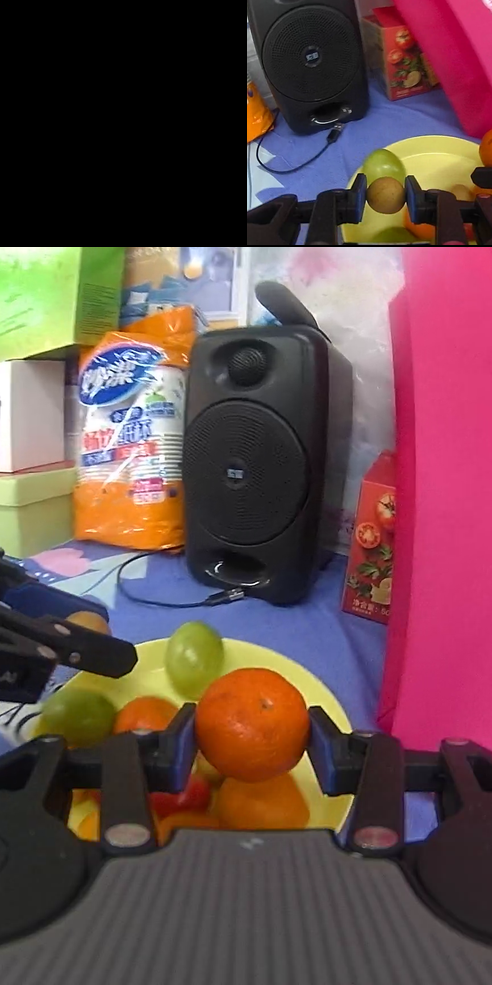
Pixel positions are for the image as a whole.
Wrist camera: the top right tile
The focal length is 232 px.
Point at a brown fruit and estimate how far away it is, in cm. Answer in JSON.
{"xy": [386, 196], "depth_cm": 13.0}
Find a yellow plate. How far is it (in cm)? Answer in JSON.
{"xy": [432, 149], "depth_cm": 26.2}
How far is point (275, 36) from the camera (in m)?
0.217
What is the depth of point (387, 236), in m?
0.164
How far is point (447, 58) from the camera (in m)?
0.247
